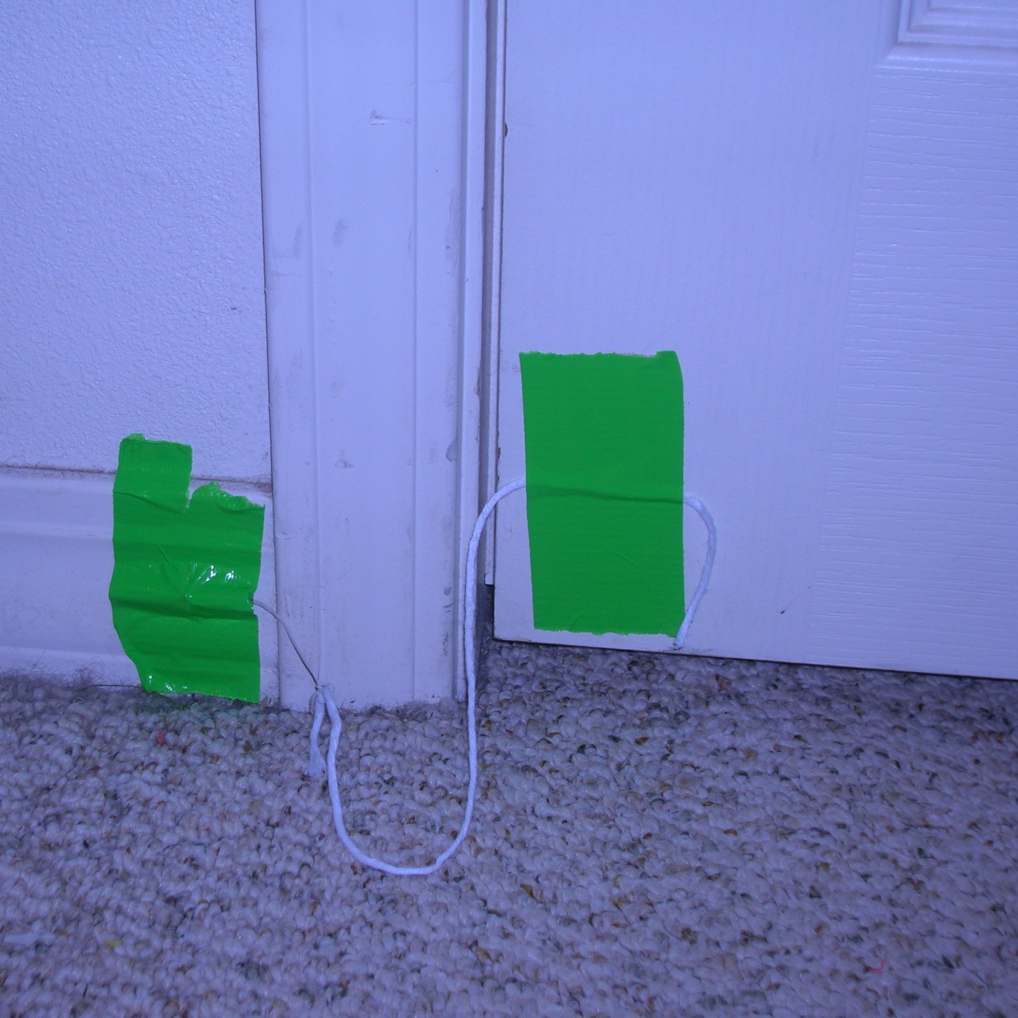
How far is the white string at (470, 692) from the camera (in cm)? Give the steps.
Edges: (333, 826), (693, 494)
Actual size ≈ 14.6 cm
Size in the image = √((693 − 333)² + (826 − 494)²) = 490 px
Focal length ≈ 2270 px
Distance from the camera = focal length × actual size / size in the image = 2270 × 14.6 / 490 = 67.6 cm
